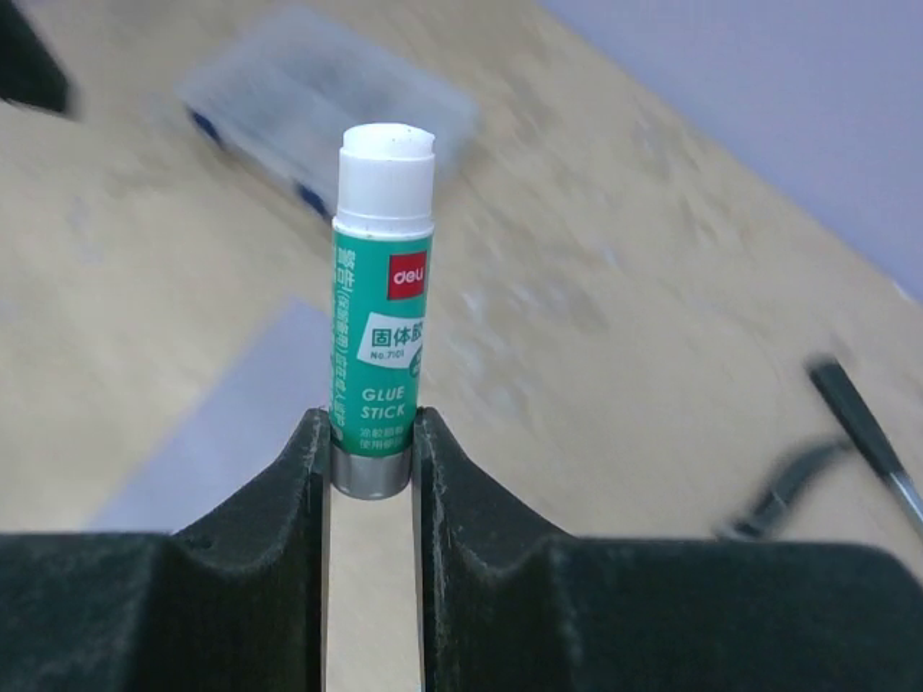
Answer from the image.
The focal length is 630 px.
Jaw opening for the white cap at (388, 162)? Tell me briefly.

The span of the white cap at (388, 162) from edge to edge is 0.7 in.

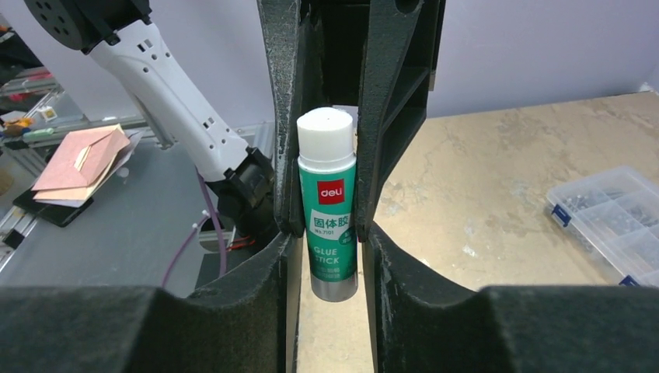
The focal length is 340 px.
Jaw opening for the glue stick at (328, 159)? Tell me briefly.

The span of the glue stick at (328, 159) from edge to edge is 0.6 in.

